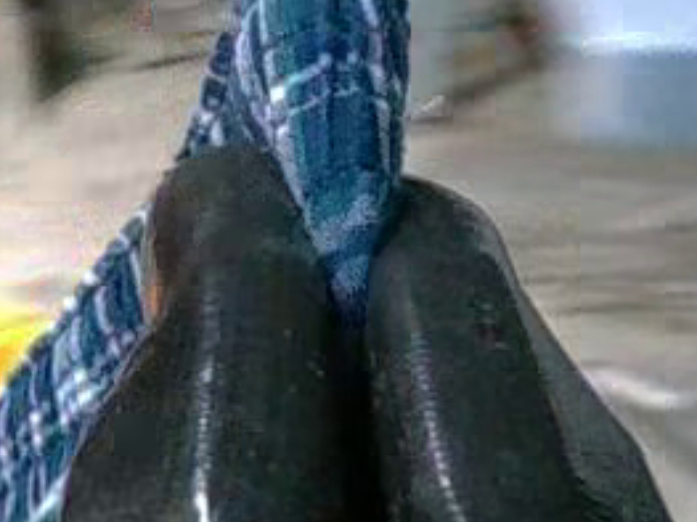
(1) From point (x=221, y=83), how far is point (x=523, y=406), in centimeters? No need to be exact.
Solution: They're about 5 centimeters apart.
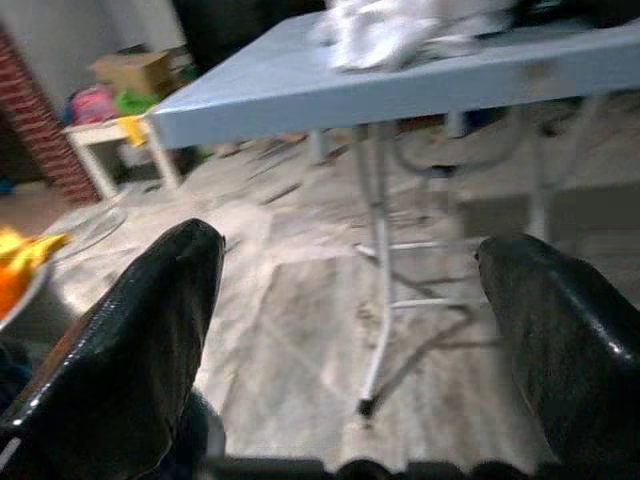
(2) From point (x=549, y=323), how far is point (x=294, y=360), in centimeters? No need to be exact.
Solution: They're about 100 centimeters apart.
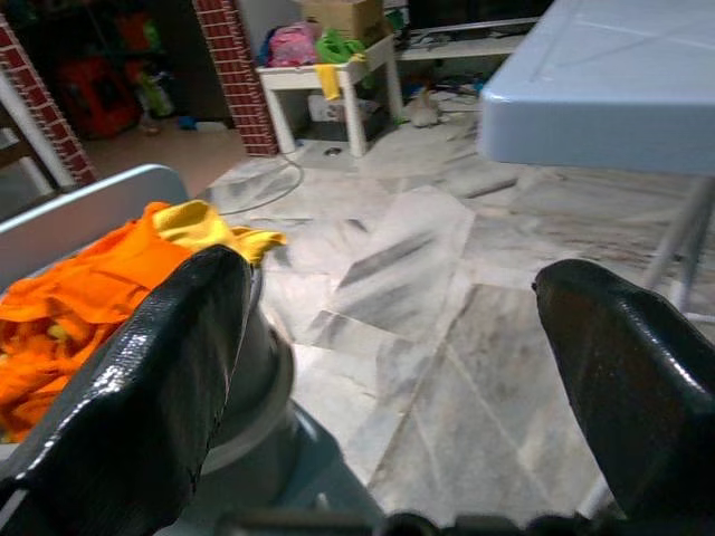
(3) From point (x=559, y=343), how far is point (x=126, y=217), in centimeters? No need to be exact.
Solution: They're about 60 centimeters apart.
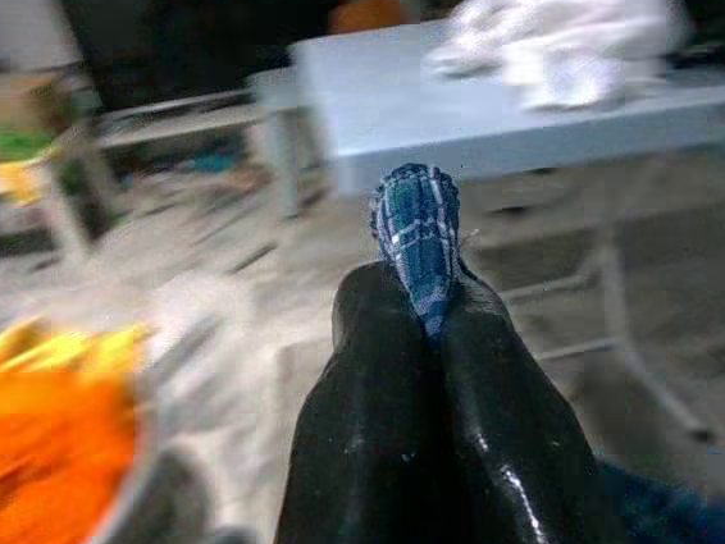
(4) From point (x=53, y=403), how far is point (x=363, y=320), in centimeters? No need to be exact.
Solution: They're about 45 centimeters apart.
